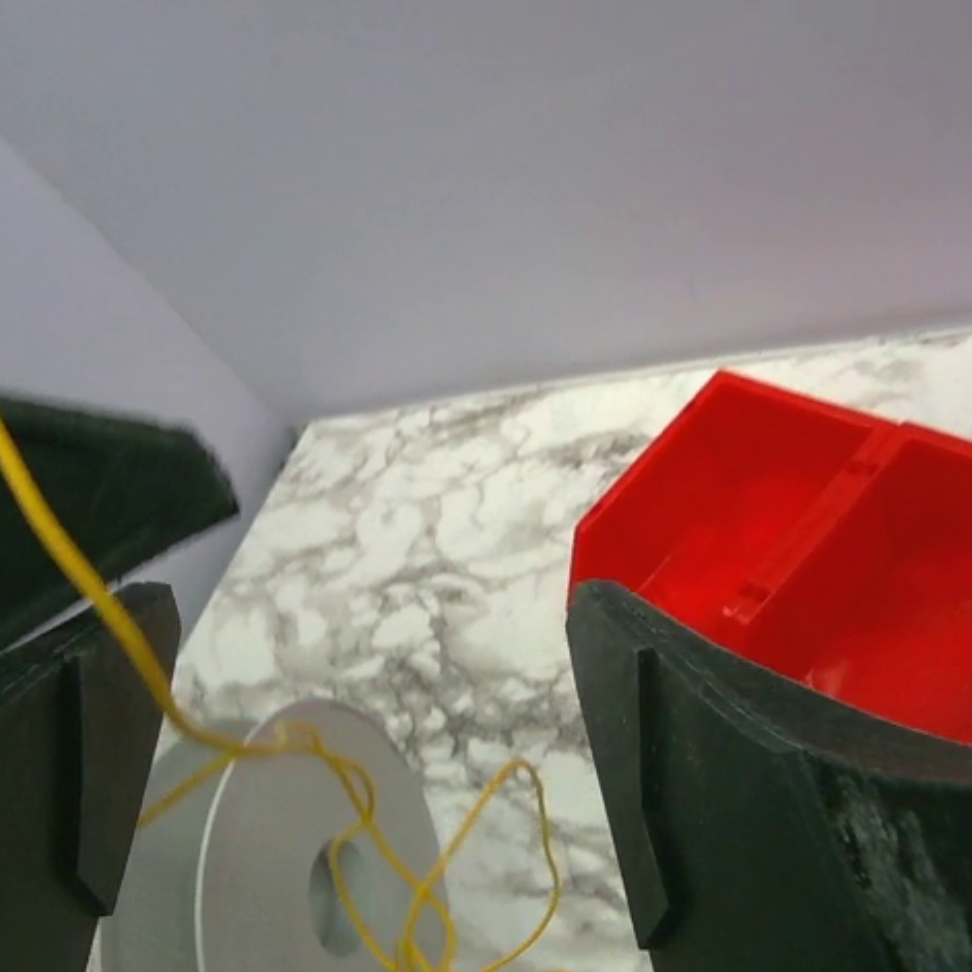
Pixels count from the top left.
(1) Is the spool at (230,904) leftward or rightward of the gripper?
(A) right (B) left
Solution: B
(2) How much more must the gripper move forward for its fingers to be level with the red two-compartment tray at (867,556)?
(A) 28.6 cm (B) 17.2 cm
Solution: B
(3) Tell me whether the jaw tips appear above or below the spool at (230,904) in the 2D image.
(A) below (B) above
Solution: B
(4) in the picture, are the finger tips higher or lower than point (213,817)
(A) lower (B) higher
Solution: B
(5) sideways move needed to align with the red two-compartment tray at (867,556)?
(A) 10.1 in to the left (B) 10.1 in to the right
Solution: B
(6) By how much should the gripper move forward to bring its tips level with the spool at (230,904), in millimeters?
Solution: 8 mm.
